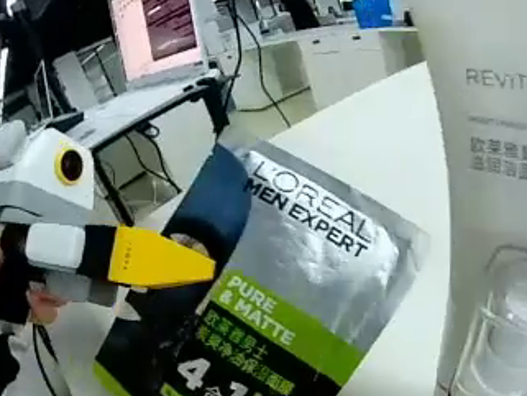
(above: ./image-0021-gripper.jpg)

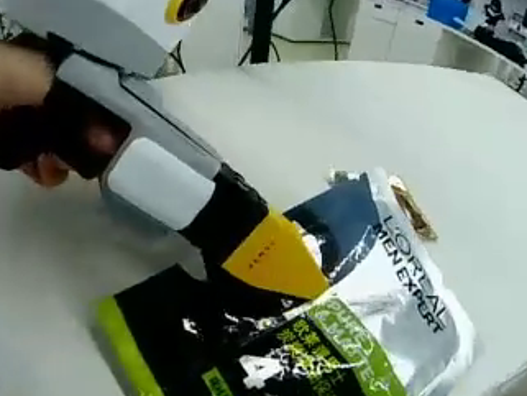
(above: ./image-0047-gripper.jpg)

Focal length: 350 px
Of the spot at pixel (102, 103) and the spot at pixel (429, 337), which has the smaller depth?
spot at pixel (102, 103)
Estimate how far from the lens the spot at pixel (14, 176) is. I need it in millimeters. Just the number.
216
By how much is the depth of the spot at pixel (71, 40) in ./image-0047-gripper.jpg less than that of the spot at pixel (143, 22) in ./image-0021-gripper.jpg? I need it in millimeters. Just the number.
479
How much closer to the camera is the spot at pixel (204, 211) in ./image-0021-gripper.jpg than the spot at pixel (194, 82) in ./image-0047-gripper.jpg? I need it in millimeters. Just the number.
191
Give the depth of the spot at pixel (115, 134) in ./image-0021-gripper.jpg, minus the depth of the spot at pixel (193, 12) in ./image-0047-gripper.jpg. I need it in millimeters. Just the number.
287
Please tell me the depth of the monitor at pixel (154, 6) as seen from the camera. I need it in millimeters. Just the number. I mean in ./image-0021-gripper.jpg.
523
